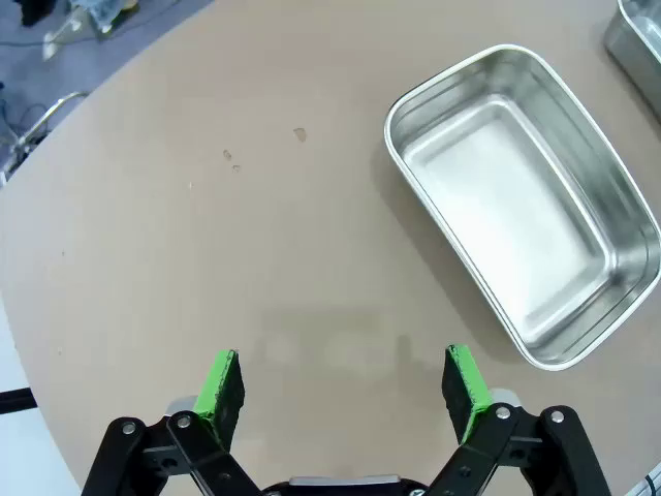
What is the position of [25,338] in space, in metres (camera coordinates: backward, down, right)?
(-0.292, 0.089, -0.320)

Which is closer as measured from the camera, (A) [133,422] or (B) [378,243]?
(A) [133,422]

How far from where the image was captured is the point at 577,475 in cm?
6.4

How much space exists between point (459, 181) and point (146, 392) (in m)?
0.288

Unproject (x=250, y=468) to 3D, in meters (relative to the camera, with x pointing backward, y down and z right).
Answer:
(-0.244, 0.161, -0.060)

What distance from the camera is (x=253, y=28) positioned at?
286mm

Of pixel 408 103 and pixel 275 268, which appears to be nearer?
pixel 408 103

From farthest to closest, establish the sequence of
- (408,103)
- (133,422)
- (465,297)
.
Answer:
(465,297) > (408,103) > (133,422)

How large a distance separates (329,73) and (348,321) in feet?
0.613

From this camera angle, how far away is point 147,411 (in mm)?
262

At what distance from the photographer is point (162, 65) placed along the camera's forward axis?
297 mm

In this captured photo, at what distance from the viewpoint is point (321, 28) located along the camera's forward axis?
276mm

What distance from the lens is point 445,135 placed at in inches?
9.77

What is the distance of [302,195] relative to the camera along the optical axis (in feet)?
0.856

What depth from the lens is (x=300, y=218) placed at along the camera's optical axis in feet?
0.851

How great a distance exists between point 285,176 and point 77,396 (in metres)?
0.276

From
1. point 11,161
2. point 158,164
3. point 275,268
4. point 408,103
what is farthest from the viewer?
point 11,161

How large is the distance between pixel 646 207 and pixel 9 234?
57.4cm

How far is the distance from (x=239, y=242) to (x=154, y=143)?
0.403 feet

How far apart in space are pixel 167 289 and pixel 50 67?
2.112 metres

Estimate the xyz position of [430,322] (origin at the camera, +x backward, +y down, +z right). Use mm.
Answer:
(-238, 46, 66)

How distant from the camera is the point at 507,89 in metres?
0.240
